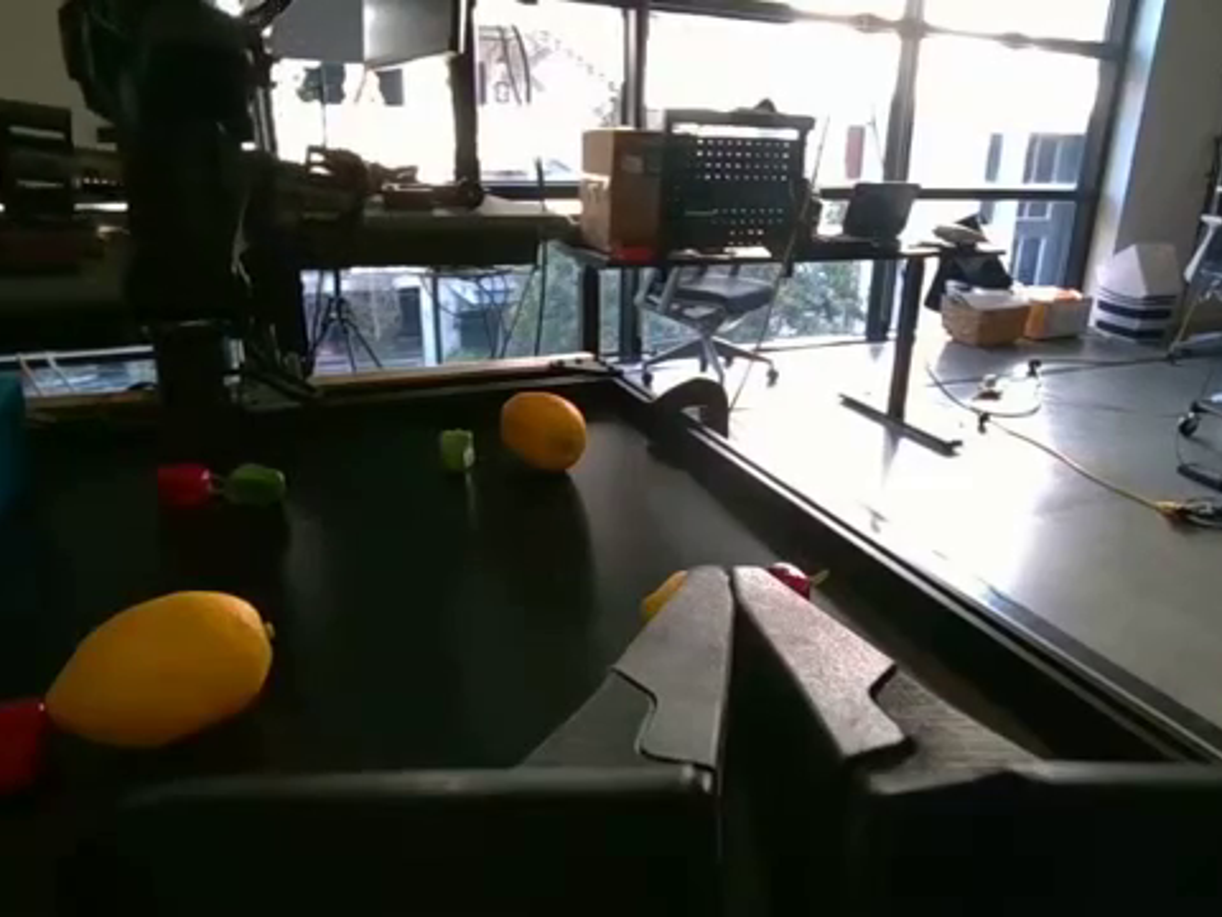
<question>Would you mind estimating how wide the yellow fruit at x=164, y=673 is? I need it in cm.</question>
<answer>Maybe 5.4 centimetres.</answer>
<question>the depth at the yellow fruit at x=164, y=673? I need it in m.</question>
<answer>The camera is 0.314 metres from the yellow fruit at x=164, y=673.</answer>
